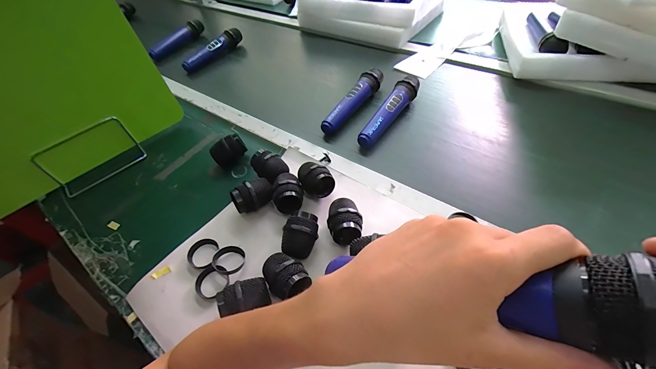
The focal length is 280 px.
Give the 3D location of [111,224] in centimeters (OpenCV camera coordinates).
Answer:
(-36.8, 6.8, 48.5)

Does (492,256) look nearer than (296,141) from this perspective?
Yes

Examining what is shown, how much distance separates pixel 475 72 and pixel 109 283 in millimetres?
813

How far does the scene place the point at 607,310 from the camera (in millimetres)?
120

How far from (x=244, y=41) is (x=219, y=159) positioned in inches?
21.47

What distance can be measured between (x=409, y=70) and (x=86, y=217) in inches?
28.63

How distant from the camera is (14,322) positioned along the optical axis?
24.88 inches

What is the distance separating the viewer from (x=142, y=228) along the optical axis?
18.92 inches

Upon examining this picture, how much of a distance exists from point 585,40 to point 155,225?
0.863 m

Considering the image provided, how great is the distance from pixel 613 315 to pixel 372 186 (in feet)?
1.150

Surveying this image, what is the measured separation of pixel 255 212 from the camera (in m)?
0.459

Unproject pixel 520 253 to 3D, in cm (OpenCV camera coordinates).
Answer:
(8.9, 3.2, 13.1)

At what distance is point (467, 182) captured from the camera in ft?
1.649

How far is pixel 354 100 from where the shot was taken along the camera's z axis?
587 millimetres

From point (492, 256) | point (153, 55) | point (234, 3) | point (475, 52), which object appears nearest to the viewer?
point (492, 256)

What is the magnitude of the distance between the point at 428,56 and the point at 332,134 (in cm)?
35.2

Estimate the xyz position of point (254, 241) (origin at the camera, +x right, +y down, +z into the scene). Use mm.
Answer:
(-112, 87, 432)

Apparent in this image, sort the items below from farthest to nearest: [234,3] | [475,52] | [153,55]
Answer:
1. [234,3]
2. [153,55]
3. [475,52]

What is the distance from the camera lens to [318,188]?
438 millimetres

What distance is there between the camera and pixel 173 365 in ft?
0.835

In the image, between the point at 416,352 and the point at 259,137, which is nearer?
the point at 416,352

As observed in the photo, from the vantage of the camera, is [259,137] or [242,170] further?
[259,137]

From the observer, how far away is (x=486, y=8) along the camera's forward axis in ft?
2.862
